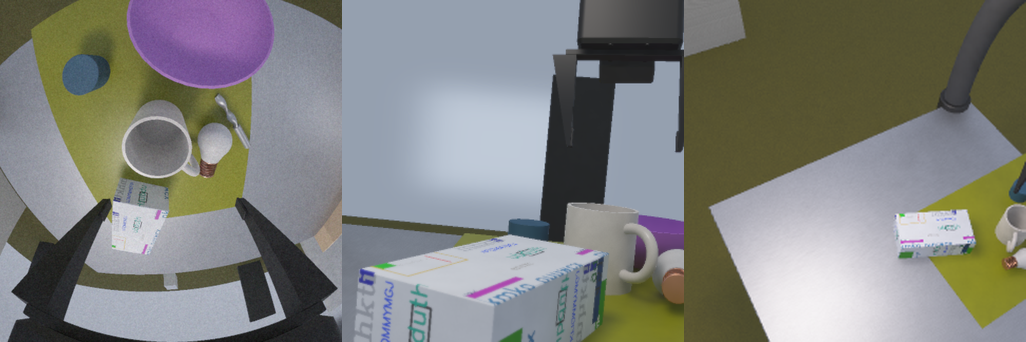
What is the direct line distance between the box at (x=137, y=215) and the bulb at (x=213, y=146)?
15.5 cm
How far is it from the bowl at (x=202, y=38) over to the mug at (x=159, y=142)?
15.4 cm
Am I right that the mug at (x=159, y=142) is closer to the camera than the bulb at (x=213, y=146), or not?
no
